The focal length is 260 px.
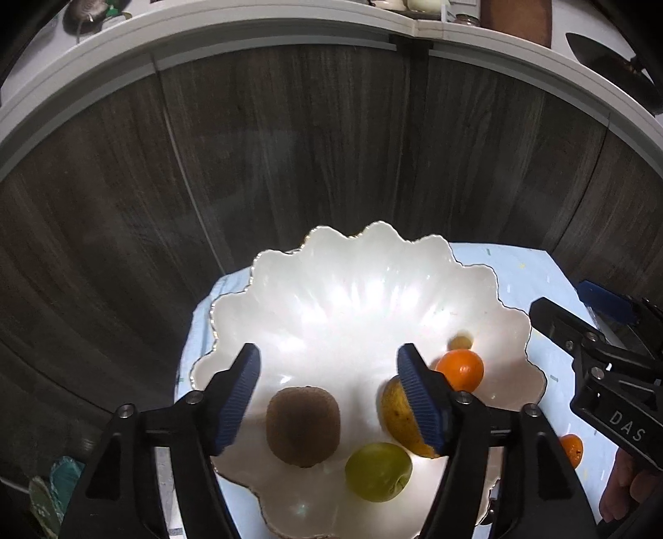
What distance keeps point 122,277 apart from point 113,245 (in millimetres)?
51

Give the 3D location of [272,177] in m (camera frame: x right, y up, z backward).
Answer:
(-0.081, 0.151, -0.341)

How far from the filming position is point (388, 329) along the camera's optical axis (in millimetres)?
254

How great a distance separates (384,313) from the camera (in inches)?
10.36

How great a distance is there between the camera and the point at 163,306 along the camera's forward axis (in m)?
0.331

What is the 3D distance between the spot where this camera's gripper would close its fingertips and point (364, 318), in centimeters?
13.7

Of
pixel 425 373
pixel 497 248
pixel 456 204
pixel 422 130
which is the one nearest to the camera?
pixel 425 373

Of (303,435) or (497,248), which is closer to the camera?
(303,435)

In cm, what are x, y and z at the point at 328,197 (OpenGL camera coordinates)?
(0.2, 15.3, -44.6)

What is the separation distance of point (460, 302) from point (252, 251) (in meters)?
0.313

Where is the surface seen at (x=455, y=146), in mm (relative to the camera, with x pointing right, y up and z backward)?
(245, 260, -394)

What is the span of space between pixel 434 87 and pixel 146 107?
0.465 metres

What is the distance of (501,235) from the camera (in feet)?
1.373

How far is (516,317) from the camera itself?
7.40 inches

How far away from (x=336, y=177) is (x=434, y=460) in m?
0.434

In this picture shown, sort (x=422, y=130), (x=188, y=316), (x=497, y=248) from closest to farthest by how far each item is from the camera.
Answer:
1. (x=497, y=248)
2. (x=188, y=316)
3. (x=422, y=130)

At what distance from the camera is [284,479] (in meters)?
0.143

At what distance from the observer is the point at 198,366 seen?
0.526 feet

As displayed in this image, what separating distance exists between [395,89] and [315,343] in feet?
1.532

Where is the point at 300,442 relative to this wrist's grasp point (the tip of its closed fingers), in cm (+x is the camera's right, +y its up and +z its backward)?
(-1.8, -7.0, -1.2)

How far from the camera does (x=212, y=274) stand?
1.208 feet

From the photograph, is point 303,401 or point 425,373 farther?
point 303,401

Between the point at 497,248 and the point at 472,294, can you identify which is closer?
the point at 472,294

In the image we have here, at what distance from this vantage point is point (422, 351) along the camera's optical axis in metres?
0.236

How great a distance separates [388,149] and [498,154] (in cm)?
22.8

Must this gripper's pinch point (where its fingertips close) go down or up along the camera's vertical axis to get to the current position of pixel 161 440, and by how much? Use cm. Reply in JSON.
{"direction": "down", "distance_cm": 1.8}

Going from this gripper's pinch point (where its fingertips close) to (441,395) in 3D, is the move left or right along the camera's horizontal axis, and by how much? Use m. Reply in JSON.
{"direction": "right", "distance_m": 0.040}
